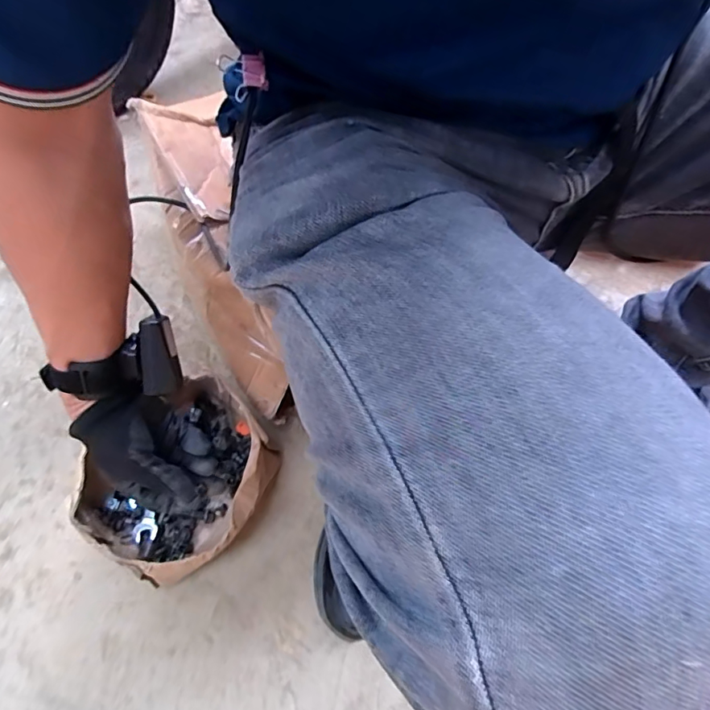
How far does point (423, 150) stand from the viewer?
10.82 inches

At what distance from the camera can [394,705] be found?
48.9 cm

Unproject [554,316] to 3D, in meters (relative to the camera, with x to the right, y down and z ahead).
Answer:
(0.061, -0.012, 0.146)

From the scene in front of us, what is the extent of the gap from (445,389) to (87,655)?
0.566 m

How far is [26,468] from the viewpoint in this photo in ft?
1.906

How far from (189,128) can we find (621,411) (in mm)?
509

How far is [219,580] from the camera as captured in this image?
0.536 meters

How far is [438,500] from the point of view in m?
0.125

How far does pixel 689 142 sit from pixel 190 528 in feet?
1.899

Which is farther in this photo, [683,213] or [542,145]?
[683,213]

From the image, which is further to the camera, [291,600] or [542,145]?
[291,600]

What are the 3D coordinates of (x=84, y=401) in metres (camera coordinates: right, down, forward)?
(-0.229, 0.039, 0.405)

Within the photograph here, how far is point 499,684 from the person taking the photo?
112mm

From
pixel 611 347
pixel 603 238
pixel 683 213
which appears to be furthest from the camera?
pixel 603 238

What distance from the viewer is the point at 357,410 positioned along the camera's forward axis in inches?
6.06

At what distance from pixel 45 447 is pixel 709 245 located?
0.719 meters

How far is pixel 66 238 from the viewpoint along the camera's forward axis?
31.8 centimetres

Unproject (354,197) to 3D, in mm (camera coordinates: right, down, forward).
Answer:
(0, -67, 203)

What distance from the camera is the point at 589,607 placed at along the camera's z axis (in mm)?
104

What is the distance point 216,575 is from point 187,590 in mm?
34

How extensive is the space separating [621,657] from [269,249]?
17.8 cm

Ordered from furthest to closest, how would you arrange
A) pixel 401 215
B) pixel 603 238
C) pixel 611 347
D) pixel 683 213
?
pixel 603 238
pixel 683 213
pixel 401 215
pixel 611 347

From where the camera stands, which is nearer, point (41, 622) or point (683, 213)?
point (683, 213)
